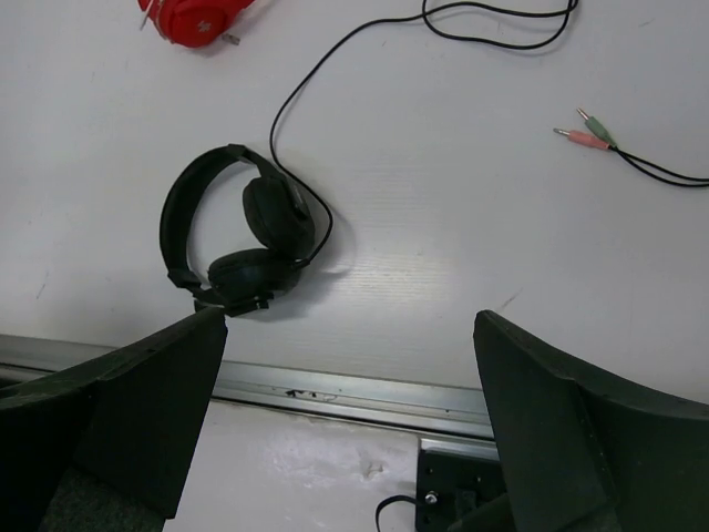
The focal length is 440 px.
In this wrist-camera shot, is the pink plug to the right or the left of the earcup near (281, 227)? Answer in JSON.
=> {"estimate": "right"}
Take the earcup as the reference point: in the frame, is the pink plug up or down from it? Answer in JSON.
=> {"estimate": "up"}
If the gripper moves 9 centimeters forward, will its fingertips undershoot the earcup? Answer in JSON.
=> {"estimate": true}
